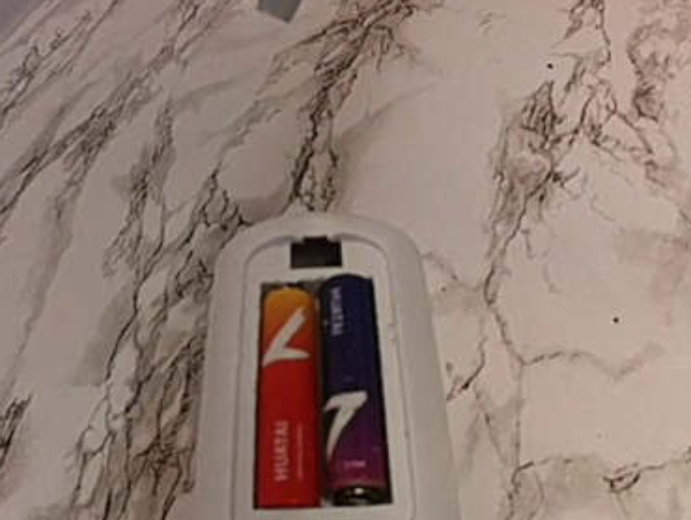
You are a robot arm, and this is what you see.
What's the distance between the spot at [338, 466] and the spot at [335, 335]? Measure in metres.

It comes to 0.025 m.

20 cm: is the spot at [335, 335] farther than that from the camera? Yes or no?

No.

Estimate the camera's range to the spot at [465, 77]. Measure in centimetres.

The spot at [465, 77] sits about 32.5 cm away.

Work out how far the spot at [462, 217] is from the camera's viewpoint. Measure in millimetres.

It's 275 mm away.

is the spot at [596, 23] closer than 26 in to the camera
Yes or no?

Yes.

